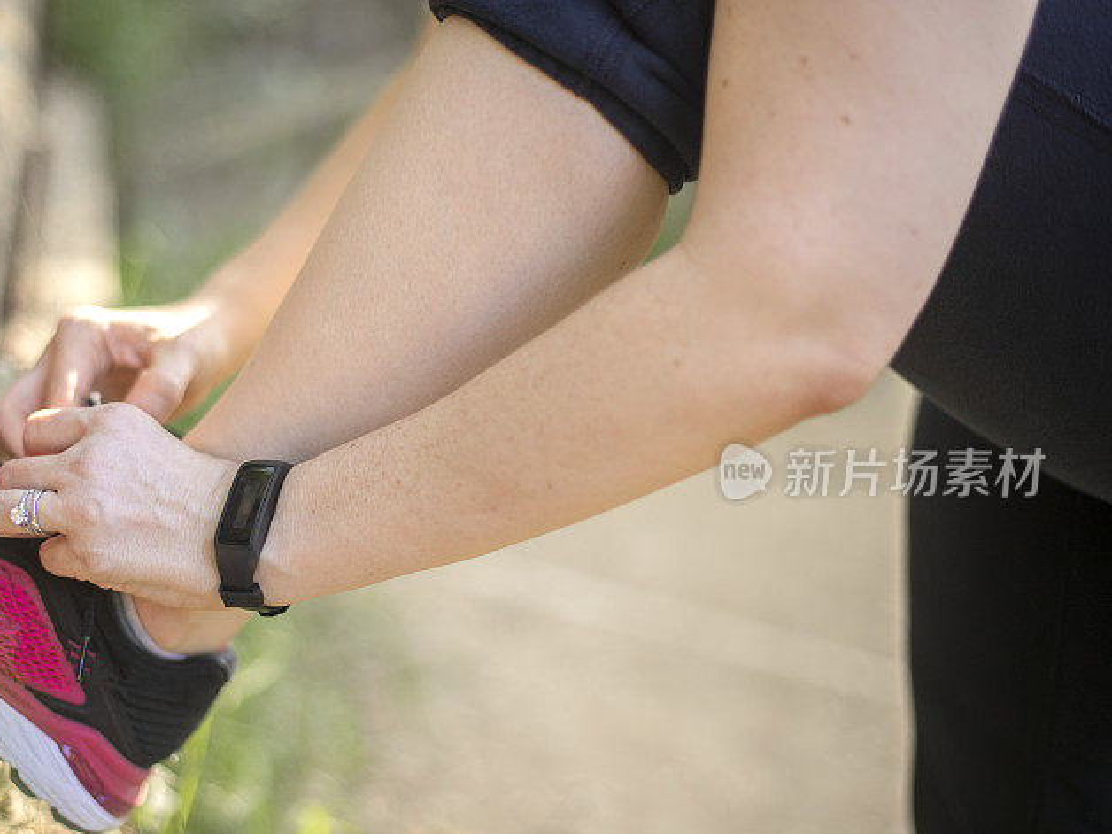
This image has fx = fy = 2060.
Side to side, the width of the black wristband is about 2 cm.
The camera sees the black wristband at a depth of 91 cm.
